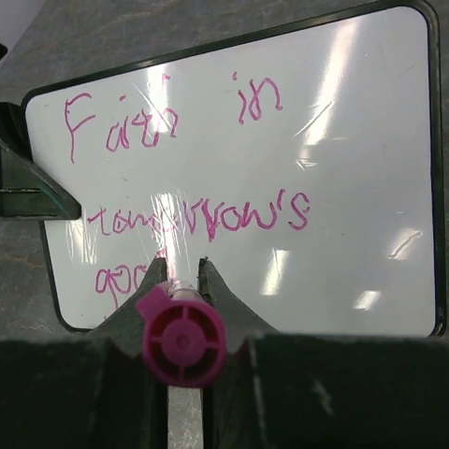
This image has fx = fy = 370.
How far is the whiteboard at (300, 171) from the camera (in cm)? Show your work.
Physical size: about 26.2 cm
Endpoints: (55, 179), (440, 167)
Apparent size = sqrt((440 - 55)^2 + (179 - 167)^2) = 385 px
Distance from the camera = focal length * physical size / apparent size = 370 * 26.2 / 385 = 25.2 cm
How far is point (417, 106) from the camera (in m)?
0.20
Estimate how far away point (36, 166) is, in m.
0.29
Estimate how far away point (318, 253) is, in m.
0.23
